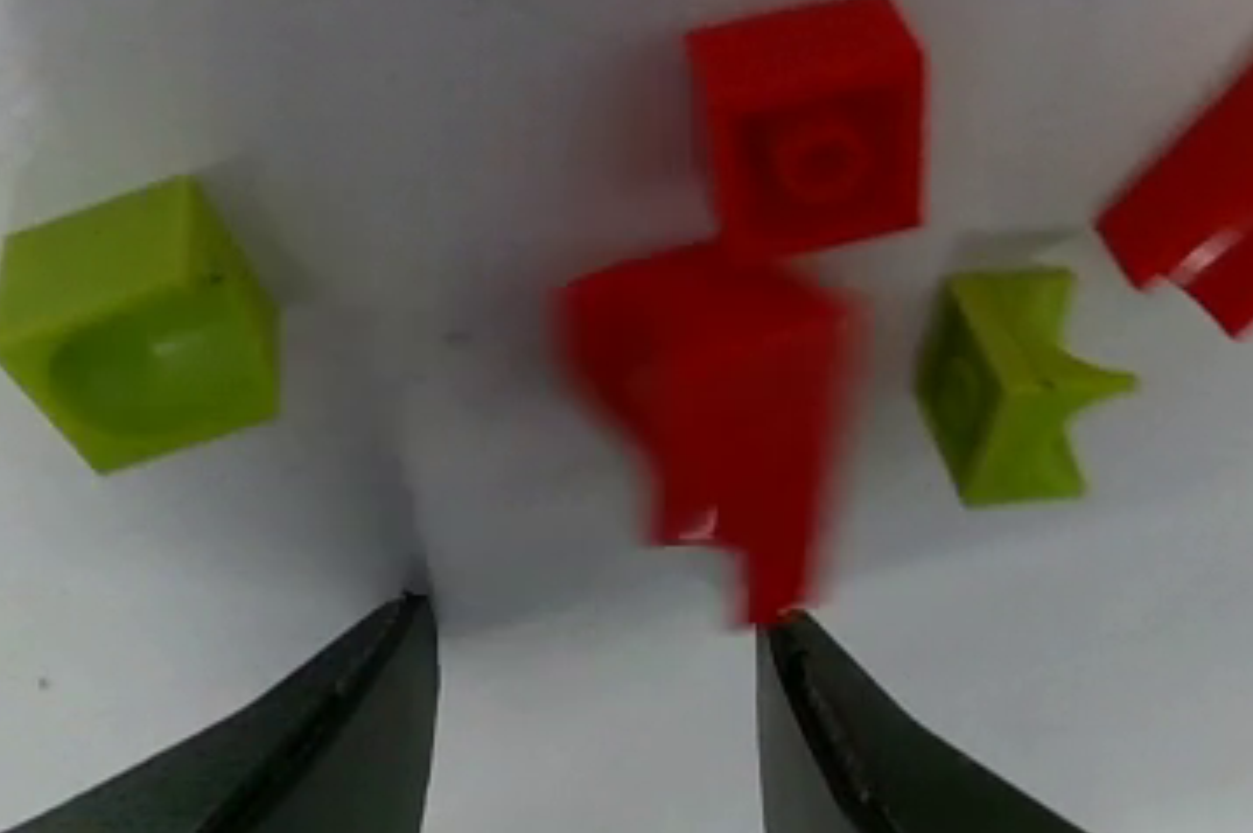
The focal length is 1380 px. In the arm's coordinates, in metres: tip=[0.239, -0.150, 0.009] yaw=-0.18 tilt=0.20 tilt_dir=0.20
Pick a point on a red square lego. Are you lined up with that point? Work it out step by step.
Red square lego: pixel (803, 124)
Where the gripper would land: (584, 585)
Offset right in the image ≈ 0.017 m
Offset up in the image ≈ 0.064 m
Image right, in the arm's axes = (cos(yaw), sin(yaw)) = (cos(-0.18), sin(-0.18)) = (0.984, -0.179)
Image up, in the arm's axes = (-sin(yaw), cos(yaw)) = (0.179, 0.984)
Move = offset right · image right + offset up · image up = 0.017 · (0.984, -0.179) + 0.064 · (0.179, 0.984) = (0.028, 0.060) m
Goal = tip + move = (0.239, -0.150) + (0.028, 0.060) = (0.267, -0.090) m
Distance to move = √(0.028² + 0.060²) = 0.066 m
Lined up (within 0.02 m)? 0.066 ≥ 0.02, so no
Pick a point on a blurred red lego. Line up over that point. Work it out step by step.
Blurred red lego: pixel (722, 404)
Where the gripper would land: (584, 585)
Offset right in the image ≈ 0.011 m
Offset up in the image ≈ 0.042 m
Image right, in the arm's axes = (cos(yaw), sin(yaw)) = (cos(-0.18), sin(-0.18)) = (0.984, -0.179)
Image up, in the arm's axes = (-sin(yaw), cos(yaw)) = (0.179, 0.984)
Move = offset right · image right + offset up · image up = 0.011 · (0.984, -0.179) + 0.042 · (0.179, 0.984) = (0.018, 0.039) m
Goal = tip + move = (0.239, -0.150) + (0.018, 0.039) = (0.257, -0.111) m
Distance to move = √(0.018² + 0.039²) = 0.043 m
Lined up to begin with (within 0.02 m)? 0.043 ≥ 0.02, so no
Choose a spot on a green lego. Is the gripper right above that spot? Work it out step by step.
Green lego: pixel (134, 320)
Where the gripper would land: (584, 585)
Offset right in the image ≈ -0.034 m
Offset up in the image ≈ 0.052 m
Image right, in the arm's axes = (cos(yaw), sin(yaw)) = (cos(-0.18), sin(-0.18)) = (0.984, -0.179)
Image up, in the arm's axes = (-sin(yaw), cos(yaw)) = (0.179, 0.984)
Move = offset right · image right + offset up · image up = -0.034 · (0.984, -0.179) + 0.052 · (0.179, 0.984) = (-0.024, 0.057) m
Goal = tip + move = (0.239, -0.150) + (-0.024, 0.057) = (0.215, -0.093) m
Distance to move = √((-0.024)² + 0.057²) = 0.062 m
Lined up (within 0.02 m)? 0.062 ≥ 0.02, so no
